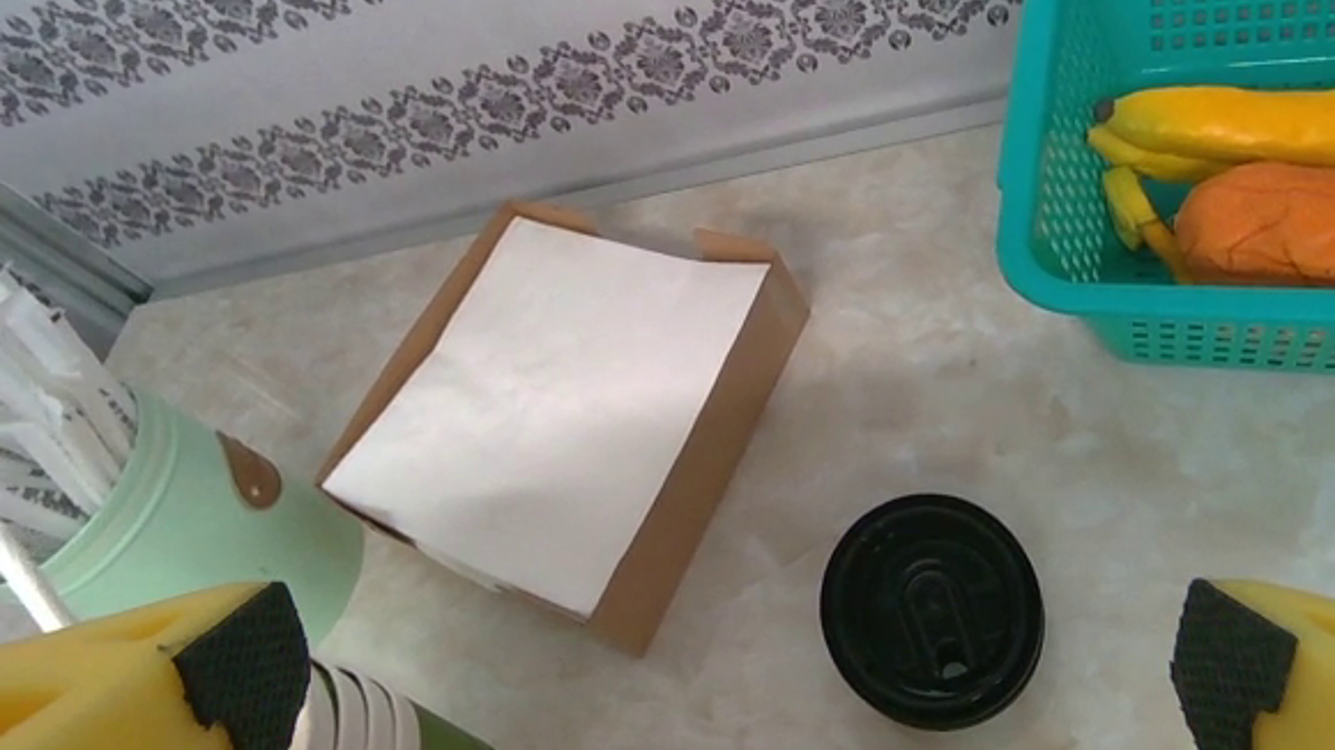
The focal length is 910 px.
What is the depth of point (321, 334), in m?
0.667
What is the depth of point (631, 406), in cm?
46.8
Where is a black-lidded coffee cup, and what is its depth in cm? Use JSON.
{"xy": [933, 610], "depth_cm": 37.7}
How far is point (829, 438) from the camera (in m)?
0.466
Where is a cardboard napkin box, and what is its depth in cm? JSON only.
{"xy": [576, 415], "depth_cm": 48.0}
